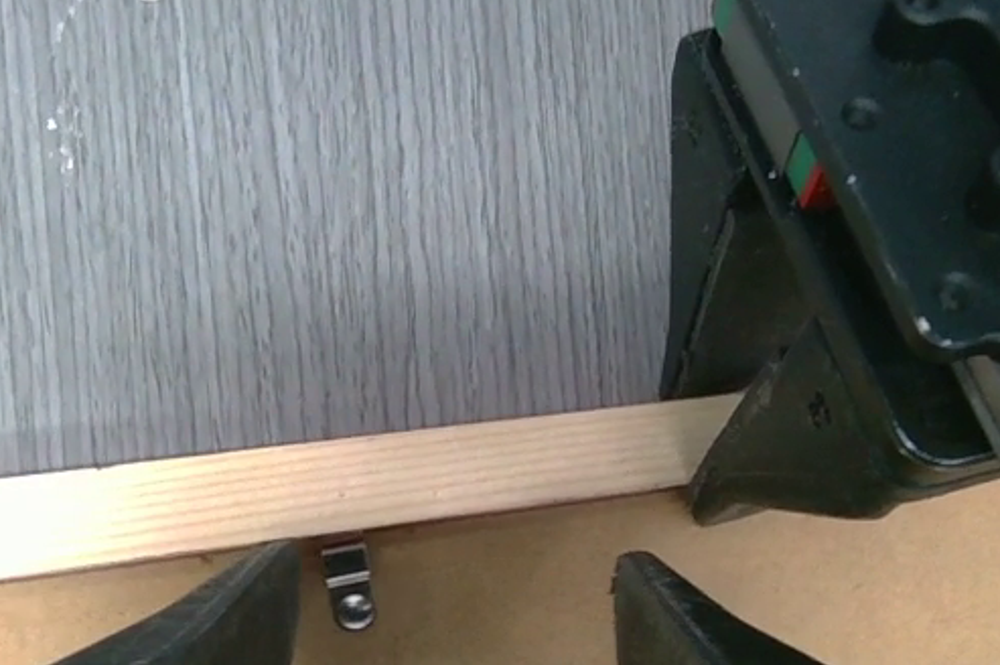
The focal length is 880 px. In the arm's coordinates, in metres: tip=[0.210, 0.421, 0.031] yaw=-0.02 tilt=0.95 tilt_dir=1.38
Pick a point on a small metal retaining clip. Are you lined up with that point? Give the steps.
Small metal retaining clip: pixel (347, 580)
Going straight down, the gripper lands at: (436, 560)
Error right in the image ≈ -0.017 m
Error up in the image ≈ -0.003 m
Image right, in the arm's axes = (cos(yaw), sin(yaw)) = (cos(-0.02), sin(-0.02)) = (1.000, -0.020)
Image up, in the arm's axes = (-sin(yaw), cos(yaw)) = (0.020, 1.000)
Move = error right × image right + error up × image up = -0.017 × (1.000, -0.020) + (-0.003) × (0.020, 1.000) = (-0.017, -0.003) m
Goal = tip + move = (0.210, 0.421) + (-0.017, -0.003) = (0.193, 0.418) m
Distance to move = √((-0.017)² + (-0.003)²) = 0.017 m
Lined up (within 0.02 m)? 0.017 < 0.02, so yes
